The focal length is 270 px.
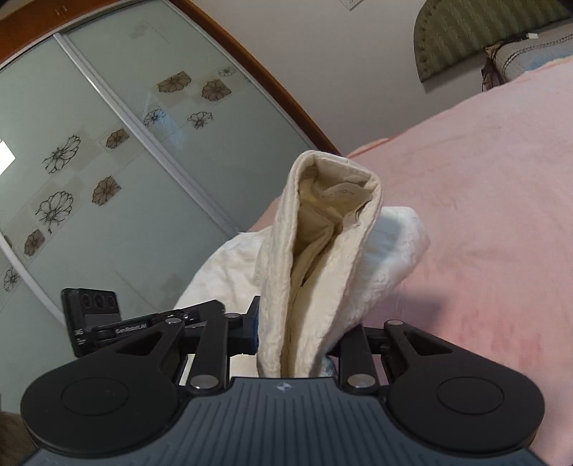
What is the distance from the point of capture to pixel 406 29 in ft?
2.57

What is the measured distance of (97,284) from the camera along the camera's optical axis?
0.88m

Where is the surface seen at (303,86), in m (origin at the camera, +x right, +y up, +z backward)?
(0.099, 0.910, -1.347)

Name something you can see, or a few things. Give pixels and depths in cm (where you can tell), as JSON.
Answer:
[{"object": "pants", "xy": [322, 233]}, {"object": "frosted sliding wardrobe door", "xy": [107, 161], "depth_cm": 95.1}, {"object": "pink bed cover", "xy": [484, 197], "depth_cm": 18.8}]

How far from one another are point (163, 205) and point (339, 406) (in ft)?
3.89

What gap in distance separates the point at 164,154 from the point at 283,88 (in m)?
0.83

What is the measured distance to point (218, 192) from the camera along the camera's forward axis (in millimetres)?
1231

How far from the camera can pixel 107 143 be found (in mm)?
953

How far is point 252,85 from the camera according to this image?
1399 mm

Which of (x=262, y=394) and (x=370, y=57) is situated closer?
(x=262, y=394)

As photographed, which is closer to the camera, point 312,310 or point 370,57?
point 312,310

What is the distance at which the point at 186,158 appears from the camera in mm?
1162

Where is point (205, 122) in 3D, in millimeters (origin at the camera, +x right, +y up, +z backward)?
(-415, 629, -1232)

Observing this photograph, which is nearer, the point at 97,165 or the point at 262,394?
the point at 262,394

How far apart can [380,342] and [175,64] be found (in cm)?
164.0

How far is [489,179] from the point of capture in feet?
0.64

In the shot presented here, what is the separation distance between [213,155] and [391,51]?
1006 millimetres

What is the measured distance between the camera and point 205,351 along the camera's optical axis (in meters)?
0.07
